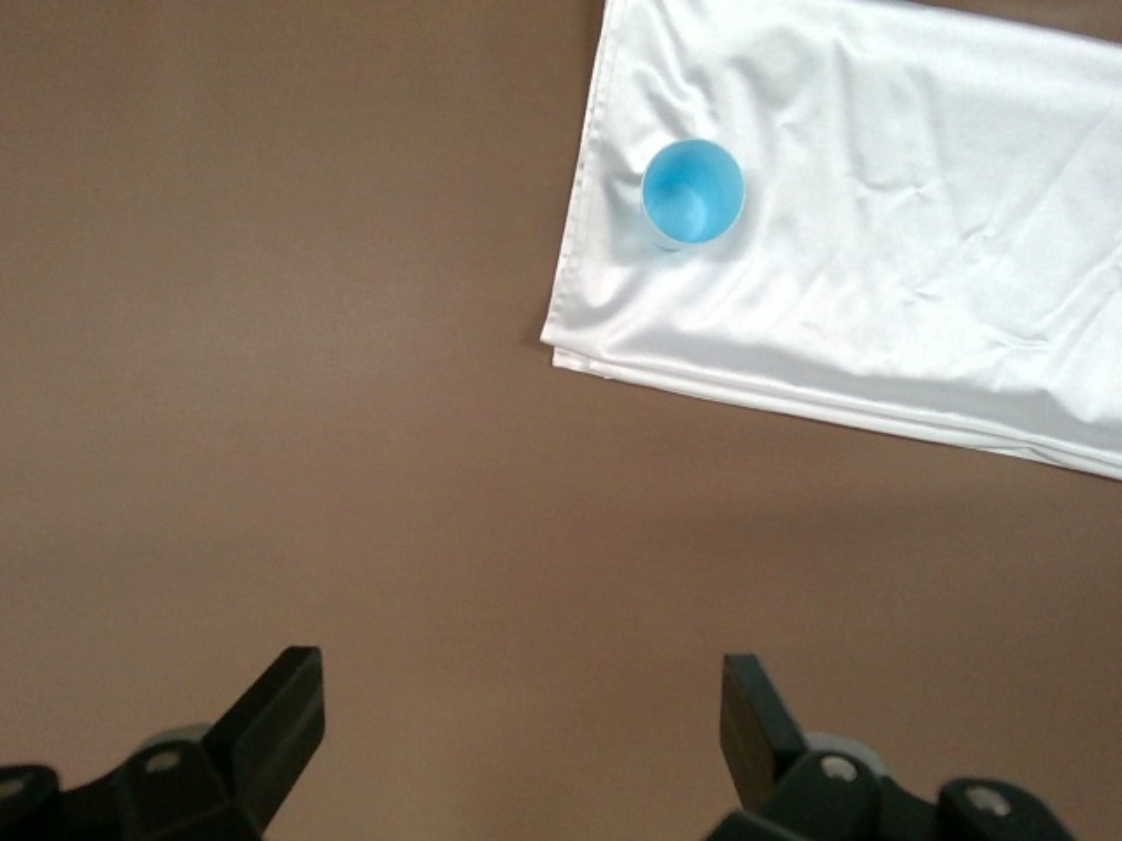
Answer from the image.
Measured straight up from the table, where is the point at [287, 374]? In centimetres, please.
approx. 0.0 cm
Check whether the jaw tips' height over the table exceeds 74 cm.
no
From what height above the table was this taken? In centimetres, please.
approx. 59.0 cm
